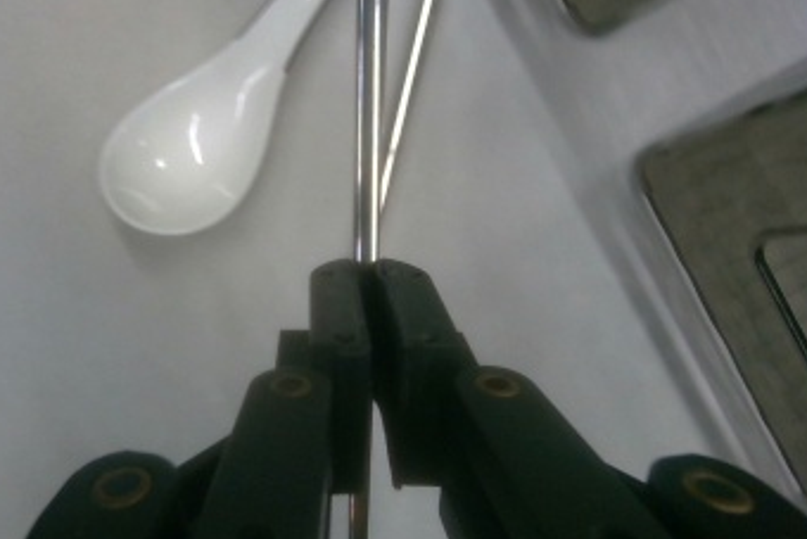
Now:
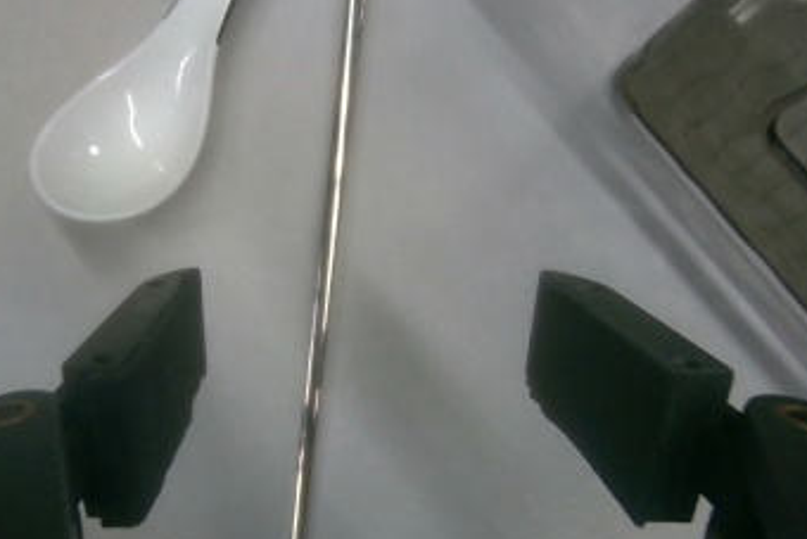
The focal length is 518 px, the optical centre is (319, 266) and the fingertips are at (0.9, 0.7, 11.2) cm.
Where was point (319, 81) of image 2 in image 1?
[372, 120]
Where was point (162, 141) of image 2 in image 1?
[222, 161]
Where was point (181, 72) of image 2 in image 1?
[245, 94]
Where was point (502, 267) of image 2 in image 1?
[505, 315]
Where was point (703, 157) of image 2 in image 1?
[697, 247]
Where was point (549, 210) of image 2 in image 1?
[555, 271]
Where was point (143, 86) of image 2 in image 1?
[209, 103]
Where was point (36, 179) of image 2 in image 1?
[104, 182]
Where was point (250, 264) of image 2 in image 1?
[287, 285]
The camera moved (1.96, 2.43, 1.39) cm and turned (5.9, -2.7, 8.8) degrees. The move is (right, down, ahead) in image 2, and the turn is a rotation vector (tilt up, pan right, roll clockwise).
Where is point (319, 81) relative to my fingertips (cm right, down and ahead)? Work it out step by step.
In image 1: (372, 120)
Lens distortion: small
Without the rotation = (372, 120) rotated by (-5.9, 2.7, -8.8) degrees = (377, 167)
Parallax in y = 167 - 81 = 86 px
Pixels from centre = 167 - 266 = -99 px
Depth = (focal length * move down - pixels from centre * move ahead) / parallax = (518 * 2.43 - (-99) * 1.39) / 86 = (1258.74 - (-137.61)) / 86 = 1396.35 / 86 = 16.2 cm
Right of the camera = (x - centre x) * depth / focal length = (319 - 319) * 16.2 / 518 = 0.0 cm
Down from the camera = (y - centre y) * depth / focal length = (81 - 266) * 16.2 / 518 = -5.8 cm
From the fingertips = (right, down, depth) - fingertips = (0.0, -5.8, 16.2) - (0.9, 0.7, 11.2) = (-0.9, -6.5, 5.0) cm
Would the fingertips close on that exact spot? no
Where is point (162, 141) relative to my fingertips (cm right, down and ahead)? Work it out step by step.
In image 1: (222, 161)
Lens distortion: small
Without the rotation = (222, 161) rotated by (-5.9, 2.7, -8.8) degrees = (238, 230)
Parallax in y = 230 - 141 = 89 px
Pixels from centre = 230 - 266 = -36 px
Depth = (focal length * move down - pixels from centre * move ahead) / parallax = (518 * 2.43 - (-36) * 1.39) / 89 = (1258.74 - (-50.04)) / 89 = 1308.78 / 89 = 14.7 cm
Right of the camera = (x - centre x) * depth / focal length = (162 - 319) * 14.7 / 518 = -4.5 cm
Down from the camera = (y - centre y) * depth / focal length = (141 - 266) * 14.7 / 518 = -3.5 cm
From the fingertips = (right, down, depth) - fingertips = (-4.5, -3.5, 14.7) - (0.9, 0.7, 11.2) = (-5.4, -4.2, 3.5) cm
Would the fingertips close on that exact spot? no
